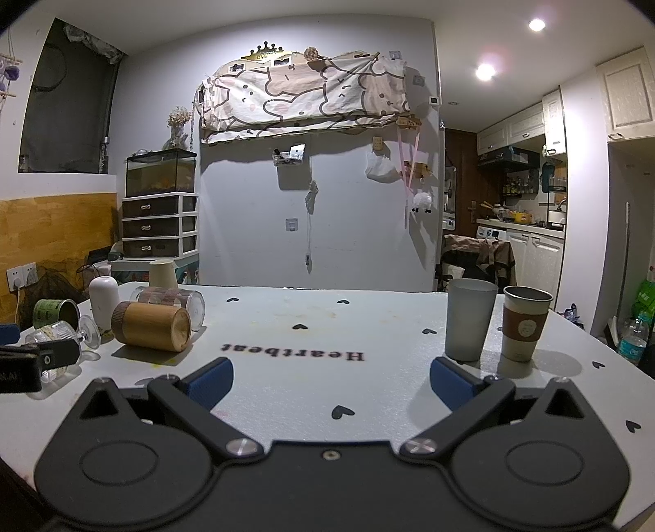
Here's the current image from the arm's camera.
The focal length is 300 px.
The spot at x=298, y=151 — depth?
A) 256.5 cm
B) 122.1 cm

B

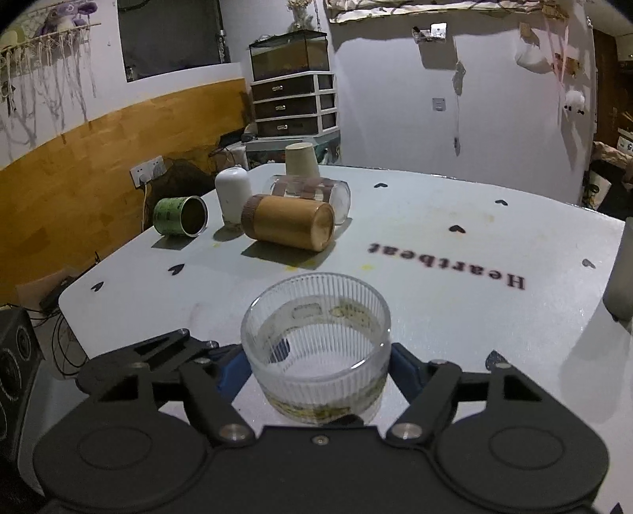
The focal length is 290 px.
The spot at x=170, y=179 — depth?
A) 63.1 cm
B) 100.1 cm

B

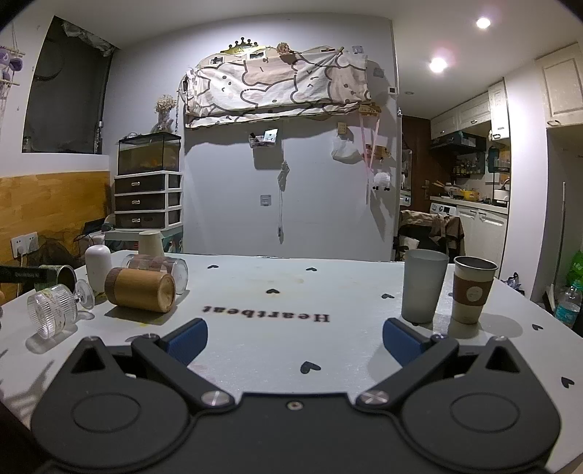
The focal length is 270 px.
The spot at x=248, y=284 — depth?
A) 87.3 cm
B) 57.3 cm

B

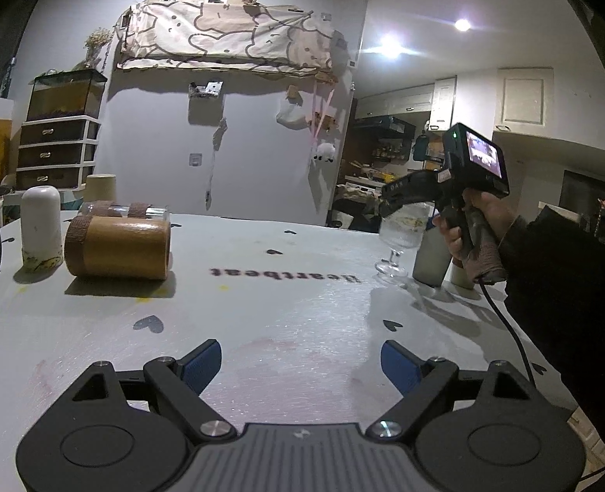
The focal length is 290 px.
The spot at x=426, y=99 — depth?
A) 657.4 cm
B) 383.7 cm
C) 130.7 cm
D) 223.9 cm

D

